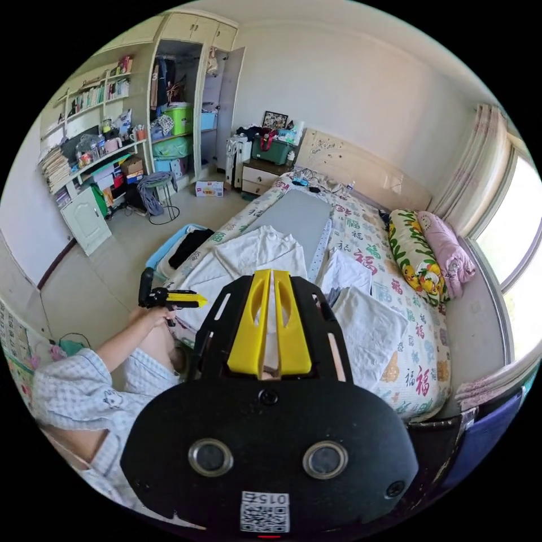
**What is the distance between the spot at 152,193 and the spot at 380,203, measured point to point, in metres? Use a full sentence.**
The vector from the spot at 152,193 to the spot at 380,203 has a length of 3.302 metres.

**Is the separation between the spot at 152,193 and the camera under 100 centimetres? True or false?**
false

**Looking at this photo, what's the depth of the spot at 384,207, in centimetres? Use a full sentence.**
From the lens, the spot at 384,207 is about 200.1 centimetres away.

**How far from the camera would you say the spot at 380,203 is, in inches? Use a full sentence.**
The spot at 380,203 has a depth from the camera of 79.2 inches.

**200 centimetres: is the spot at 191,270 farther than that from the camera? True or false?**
false

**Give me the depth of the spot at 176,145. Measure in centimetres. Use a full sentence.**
The camera is separated from the spot at 176,145 by 163.7 centimetres.

